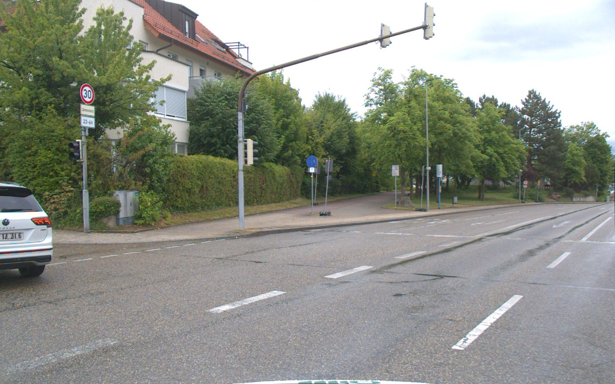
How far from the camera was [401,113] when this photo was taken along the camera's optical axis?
35.1 meters

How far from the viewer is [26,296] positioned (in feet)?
25.4

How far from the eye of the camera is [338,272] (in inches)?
373

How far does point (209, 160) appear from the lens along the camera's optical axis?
76.0 ft

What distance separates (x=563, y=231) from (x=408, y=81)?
2135cm

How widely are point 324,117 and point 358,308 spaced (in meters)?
38.8

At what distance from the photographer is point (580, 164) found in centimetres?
7907

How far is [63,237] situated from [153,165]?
9.94 meters

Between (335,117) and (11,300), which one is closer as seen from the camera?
(11,300)

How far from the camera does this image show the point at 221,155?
1122 inches

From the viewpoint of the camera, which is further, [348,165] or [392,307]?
[348,165]

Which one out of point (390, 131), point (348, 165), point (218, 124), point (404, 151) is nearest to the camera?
point (218, 124)

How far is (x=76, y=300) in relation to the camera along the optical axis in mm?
7385

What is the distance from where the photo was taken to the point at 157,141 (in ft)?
61.5

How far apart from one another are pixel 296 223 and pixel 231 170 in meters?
5.64

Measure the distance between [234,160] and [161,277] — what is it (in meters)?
18.7

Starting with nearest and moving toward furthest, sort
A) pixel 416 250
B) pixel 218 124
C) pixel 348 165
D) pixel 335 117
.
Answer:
pixel 416 250 < pixel 218 124 < pixel 335 117 < pixel 348 165

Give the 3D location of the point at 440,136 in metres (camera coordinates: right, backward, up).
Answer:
(10.15, -40.87, 3.95)

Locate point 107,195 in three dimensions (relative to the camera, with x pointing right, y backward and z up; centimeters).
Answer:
(-682, -1722, -20)

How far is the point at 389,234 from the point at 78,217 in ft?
33.2

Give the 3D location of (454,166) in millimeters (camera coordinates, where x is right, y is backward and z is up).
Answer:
(13013, -47350, 1931)

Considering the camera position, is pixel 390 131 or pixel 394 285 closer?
pixel 394 285

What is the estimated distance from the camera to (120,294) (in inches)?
306
